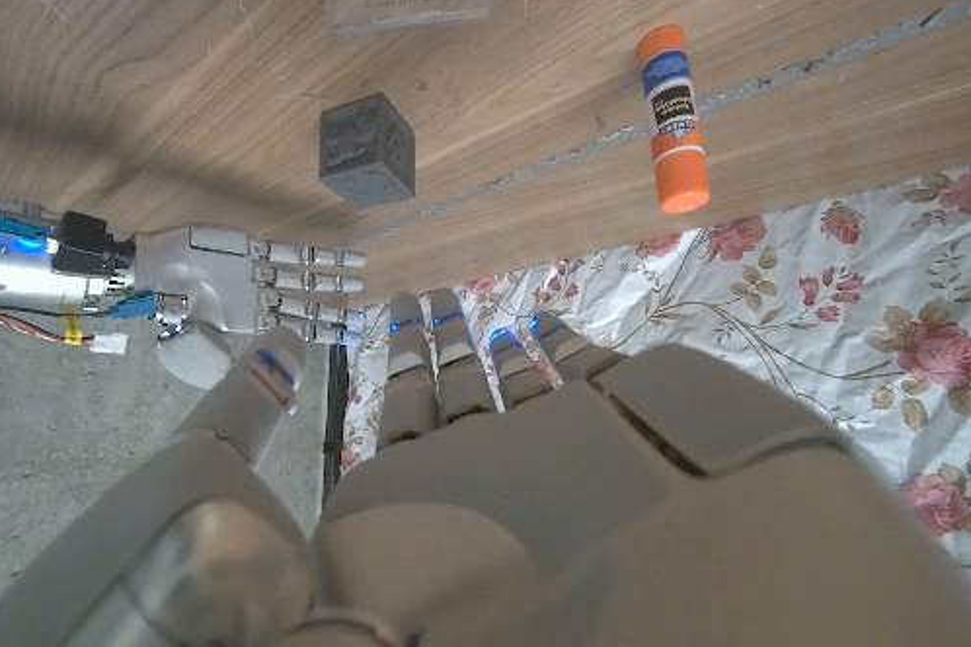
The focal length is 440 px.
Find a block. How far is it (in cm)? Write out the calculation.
Pixel: (367, 149)
Opposite edges: (320, 152), (414, 152)
Span in pixels = 414 − 320 = 94 px
True span ≈ 7.2 cm
Distance from the camera = focal length × true span ÷ span in pixels = 440 × 7.2 ÷ 94 = 33.7 cm
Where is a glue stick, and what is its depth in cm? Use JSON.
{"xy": [671, 90], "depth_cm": 25.9}
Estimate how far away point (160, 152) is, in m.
0.381
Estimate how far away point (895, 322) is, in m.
0.433
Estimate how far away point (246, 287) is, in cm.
37.8
